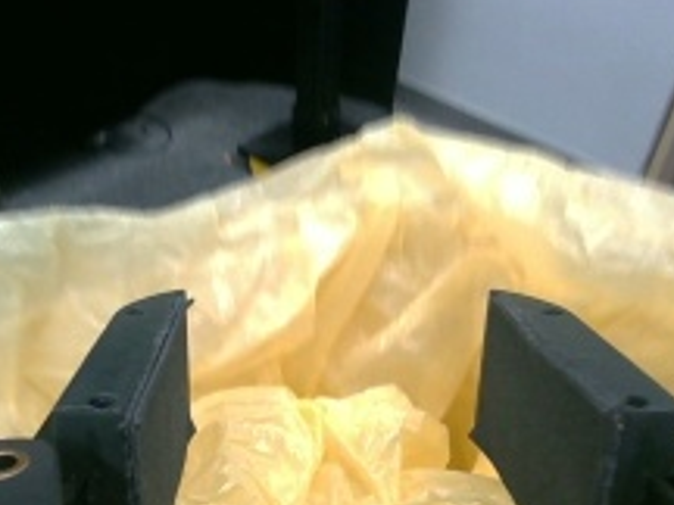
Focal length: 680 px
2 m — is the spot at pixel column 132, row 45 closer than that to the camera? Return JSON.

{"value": true}

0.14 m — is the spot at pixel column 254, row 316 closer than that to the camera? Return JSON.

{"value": true}

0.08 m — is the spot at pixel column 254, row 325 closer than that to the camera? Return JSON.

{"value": false}

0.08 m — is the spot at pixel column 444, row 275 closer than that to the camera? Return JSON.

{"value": false}

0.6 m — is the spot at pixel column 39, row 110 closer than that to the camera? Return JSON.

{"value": false}

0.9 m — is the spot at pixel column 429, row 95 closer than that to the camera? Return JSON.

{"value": false}

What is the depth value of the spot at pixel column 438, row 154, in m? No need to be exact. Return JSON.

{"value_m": 0.11}

